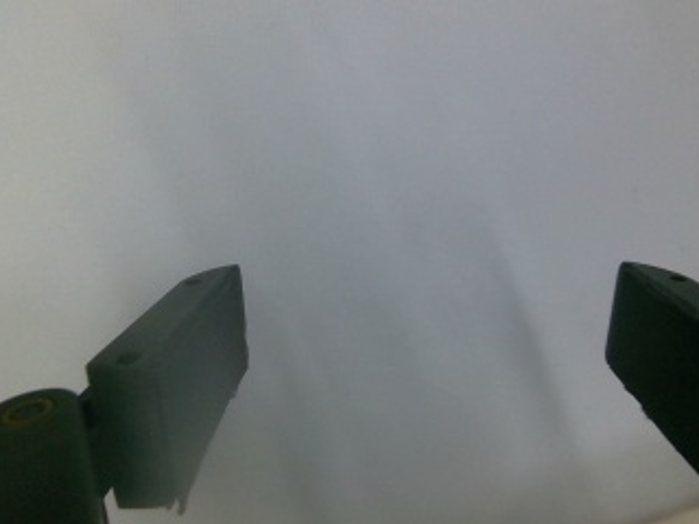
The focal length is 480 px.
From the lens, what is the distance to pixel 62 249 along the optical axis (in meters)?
0.18

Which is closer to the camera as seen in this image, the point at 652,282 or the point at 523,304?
the point at 652,282

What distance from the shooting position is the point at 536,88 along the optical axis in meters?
0.16

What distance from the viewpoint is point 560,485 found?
16.9 centimetres

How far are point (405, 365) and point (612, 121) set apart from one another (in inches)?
4.42

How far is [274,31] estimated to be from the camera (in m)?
0.17

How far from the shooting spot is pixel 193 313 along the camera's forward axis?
8.0cm

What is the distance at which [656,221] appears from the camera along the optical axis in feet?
0.52

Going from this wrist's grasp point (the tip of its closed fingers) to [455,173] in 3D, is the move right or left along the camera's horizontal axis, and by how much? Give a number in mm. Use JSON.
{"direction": "right", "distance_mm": 20}

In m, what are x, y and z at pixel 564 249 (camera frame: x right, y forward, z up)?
(0.076, 0.162, 0.004)

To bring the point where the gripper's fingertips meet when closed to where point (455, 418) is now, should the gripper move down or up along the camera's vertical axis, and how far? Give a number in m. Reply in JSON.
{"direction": "down", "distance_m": 0.051}

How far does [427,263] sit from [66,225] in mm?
134

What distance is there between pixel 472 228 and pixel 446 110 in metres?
0.04

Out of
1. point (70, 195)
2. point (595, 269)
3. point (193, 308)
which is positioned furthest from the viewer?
point (70, 195)

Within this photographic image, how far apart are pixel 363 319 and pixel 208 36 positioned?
11.4cm

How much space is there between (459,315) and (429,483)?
0.07m

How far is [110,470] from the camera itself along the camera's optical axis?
0.07 meters

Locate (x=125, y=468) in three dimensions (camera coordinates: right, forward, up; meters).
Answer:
(-0.032, 0.070, -0.029)

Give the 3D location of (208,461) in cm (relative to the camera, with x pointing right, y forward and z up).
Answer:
(-5.3, 18.5, -7.6)

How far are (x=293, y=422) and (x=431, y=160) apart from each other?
10.9 centimetres

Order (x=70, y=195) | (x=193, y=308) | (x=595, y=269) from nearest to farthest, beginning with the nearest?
(x=193, y=308) < (x=595, y=269) < (x=70, y=195)

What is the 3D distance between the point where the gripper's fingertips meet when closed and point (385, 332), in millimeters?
64

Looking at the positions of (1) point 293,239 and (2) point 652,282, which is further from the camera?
(1) point 293,239

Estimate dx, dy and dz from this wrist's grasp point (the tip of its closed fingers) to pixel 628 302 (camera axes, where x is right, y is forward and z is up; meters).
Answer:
(0.036, -0.024, -0.001)

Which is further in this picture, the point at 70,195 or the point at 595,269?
the point at 70,195

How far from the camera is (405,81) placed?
16.3 cm

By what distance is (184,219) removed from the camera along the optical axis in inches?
6.99
